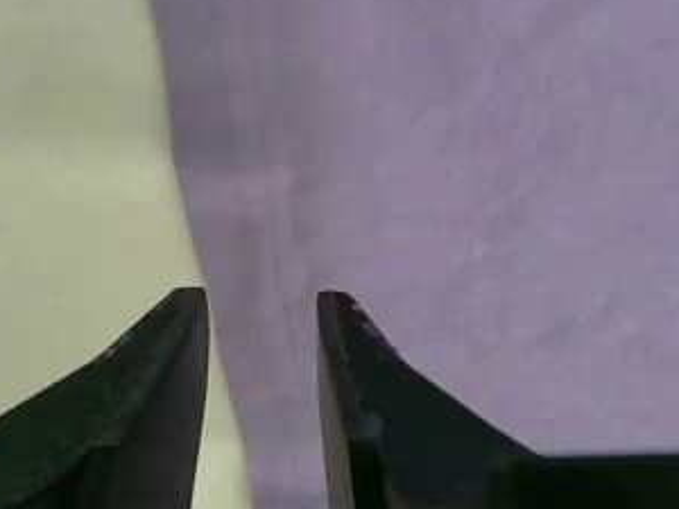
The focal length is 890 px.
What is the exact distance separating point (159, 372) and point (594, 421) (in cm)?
13.5

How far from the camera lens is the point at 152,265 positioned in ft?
0.664

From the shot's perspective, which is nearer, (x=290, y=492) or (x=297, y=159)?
(x=297, y=159)

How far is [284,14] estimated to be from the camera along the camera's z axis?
167mm

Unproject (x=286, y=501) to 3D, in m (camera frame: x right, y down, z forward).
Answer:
(-0.015, 0.066, 0.239)

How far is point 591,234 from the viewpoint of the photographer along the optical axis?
0.605ft

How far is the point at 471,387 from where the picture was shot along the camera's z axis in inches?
8.30

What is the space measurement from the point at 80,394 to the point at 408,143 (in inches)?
3.95

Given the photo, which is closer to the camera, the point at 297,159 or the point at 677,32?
the point at 677,32

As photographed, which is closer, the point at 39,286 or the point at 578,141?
the point at 578,141

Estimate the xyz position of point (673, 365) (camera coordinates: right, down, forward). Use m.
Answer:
(0.073, 0.024, 0.200)

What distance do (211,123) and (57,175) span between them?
0.039 meters

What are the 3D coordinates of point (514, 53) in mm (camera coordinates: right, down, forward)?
(33, -38, 167)

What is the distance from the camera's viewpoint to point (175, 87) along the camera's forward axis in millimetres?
177

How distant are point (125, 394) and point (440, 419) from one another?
0.112ft

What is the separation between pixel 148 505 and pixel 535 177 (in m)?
0.109

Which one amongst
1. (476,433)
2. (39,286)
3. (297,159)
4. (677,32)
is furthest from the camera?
(39,286)

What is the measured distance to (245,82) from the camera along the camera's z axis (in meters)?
0.175

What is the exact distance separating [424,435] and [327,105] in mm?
103

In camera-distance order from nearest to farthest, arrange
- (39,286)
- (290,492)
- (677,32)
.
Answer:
(677,32) → (39,286) → (290,492)

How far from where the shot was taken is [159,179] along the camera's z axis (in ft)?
0.622

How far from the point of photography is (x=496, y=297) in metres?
0.196

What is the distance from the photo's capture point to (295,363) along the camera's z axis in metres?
0.213
